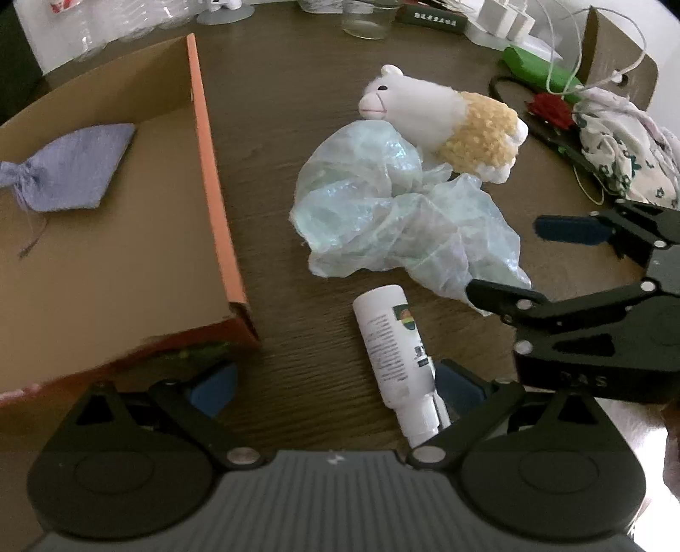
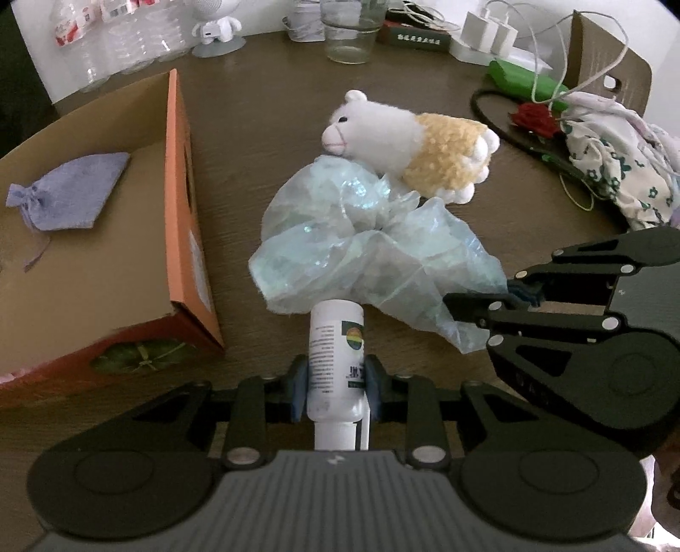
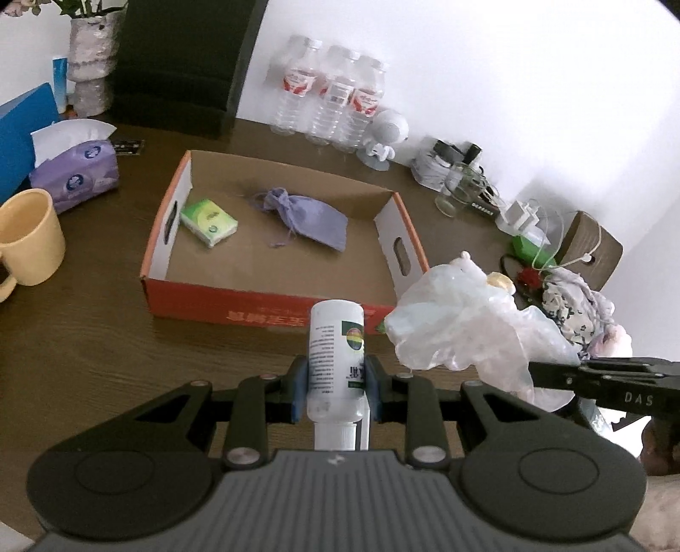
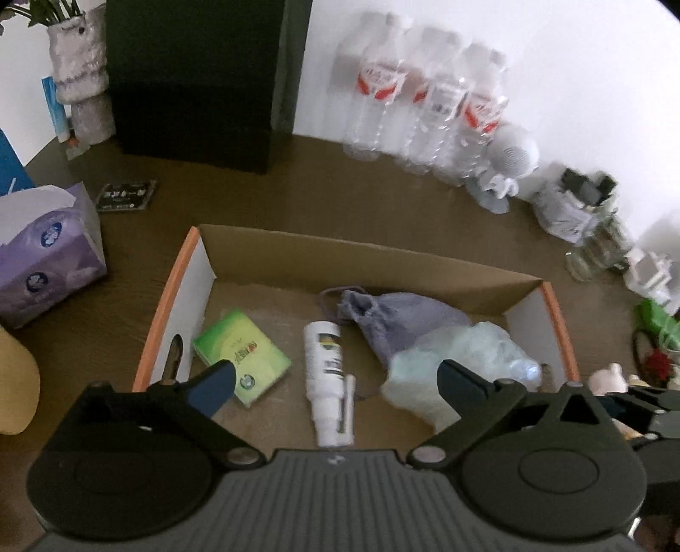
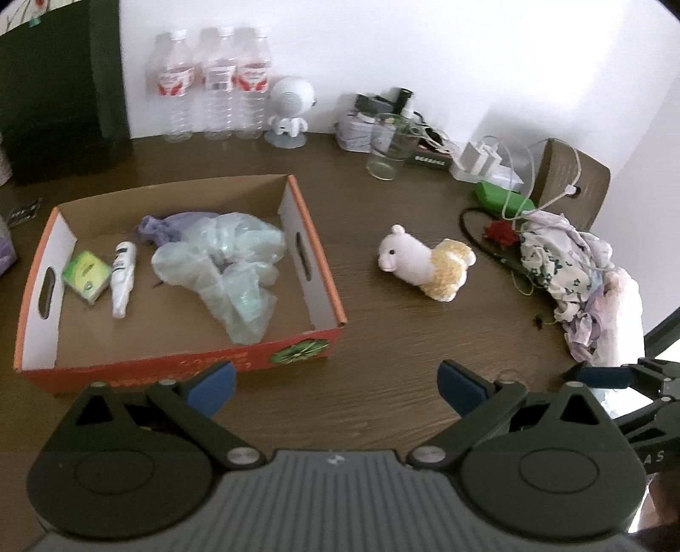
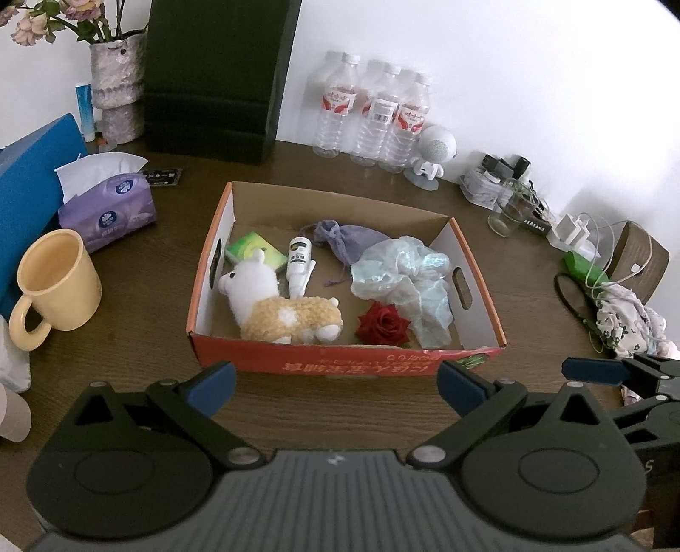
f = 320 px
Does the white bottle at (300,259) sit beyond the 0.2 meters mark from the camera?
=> Yes.
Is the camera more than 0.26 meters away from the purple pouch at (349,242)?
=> Yes.
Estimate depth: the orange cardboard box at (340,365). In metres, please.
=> Estimated at 0.305 meters.
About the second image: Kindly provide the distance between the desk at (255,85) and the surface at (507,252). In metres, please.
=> My estimate is 0.310 meters.
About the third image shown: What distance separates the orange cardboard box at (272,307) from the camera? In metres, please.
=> 0.312 meters from the camera.
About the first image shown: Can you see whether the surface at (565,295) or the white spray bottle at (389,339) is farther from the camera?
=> The surface at (565,295) is more distant.
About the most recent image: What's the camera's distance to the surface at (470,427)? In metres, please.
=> Looks like 0.067 meters.
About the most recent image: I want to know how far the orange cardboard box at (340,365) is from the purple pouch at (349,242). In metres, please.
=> It comes to 0.180 meters.
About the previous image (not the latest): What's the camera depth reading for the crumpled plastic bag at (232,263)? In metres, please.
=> About 0.321 meters.
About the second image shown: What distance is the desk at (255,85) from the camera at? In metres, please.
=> Depth: 0.300 meters.
